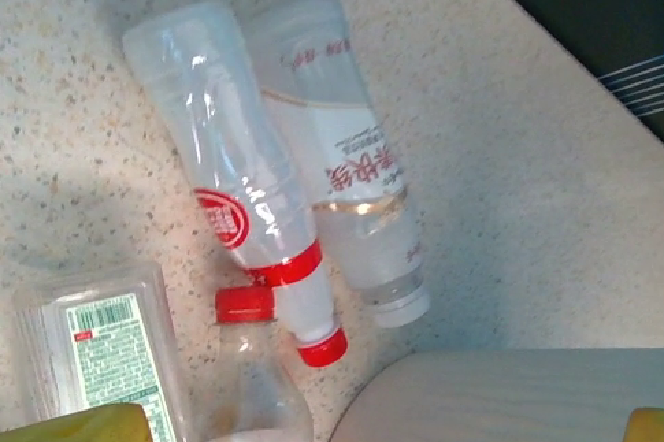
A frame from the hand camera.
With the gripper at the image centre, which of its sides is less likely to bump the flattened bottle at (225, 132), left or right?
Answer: Right
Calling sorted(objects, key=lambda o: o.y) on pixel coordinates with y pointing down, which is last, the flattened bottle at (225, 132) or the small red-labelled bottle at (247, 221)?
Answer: The small red-labelled bottle
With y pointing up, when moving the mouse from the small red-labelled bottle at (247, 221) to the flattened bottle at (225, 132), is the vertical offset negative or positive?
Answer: Positive
